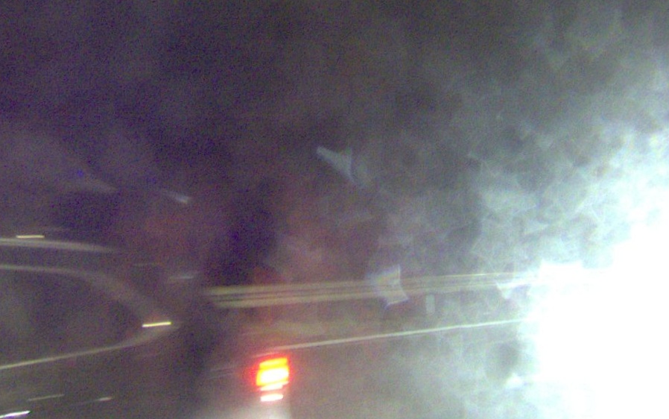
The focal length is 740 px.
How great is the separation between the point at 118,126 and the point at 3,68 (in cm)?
507

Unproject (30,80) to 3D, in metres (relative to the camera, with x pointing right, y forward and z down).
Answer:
(-5.15, 12.35, -2.11)

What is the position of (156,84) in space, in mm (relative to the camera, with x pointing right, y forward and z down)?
(-5021, 20560, -3361)

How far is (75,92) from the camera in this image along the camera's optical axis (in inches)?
495

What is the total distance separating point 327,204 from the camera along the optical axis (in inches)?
796

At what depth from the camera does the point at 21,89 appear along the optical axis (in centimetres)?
1211

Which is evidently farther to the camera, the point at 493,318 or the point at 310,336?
the point at 493,318

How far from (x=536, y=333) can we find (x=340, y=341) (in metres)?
3.01

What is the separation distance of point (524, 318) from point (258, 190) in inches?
390

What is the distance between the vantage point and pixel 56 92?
1246 cm

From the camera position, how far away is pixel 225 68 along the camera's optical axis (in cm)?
2045

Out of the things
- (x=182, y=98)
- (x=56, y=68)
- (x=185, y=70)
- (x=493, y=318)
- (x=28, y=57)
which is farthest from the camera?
(x=182, y=98)

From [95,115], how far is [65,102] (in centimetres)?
108

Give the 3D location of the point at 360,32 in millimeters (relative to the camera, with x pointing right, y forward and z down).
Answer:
(83, 2404, -548)

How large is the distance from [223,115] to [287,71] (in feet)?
7.54

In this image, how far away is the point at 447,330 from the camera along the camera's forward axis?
39.0ft

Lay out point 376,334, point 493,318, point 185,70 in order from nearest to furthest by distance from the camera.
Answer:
point 376,334, point 493,318, point 185,70

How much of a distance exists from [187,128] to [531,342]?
13.6 m

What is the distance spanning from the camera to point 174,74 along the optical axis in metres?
18.1

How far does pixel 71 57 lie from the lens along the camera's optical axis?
15294mm

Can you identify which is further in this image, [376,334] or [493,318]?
[493,318]

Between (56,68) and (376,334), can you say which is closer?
(376,334)

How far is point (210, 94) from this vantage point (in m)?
21.7
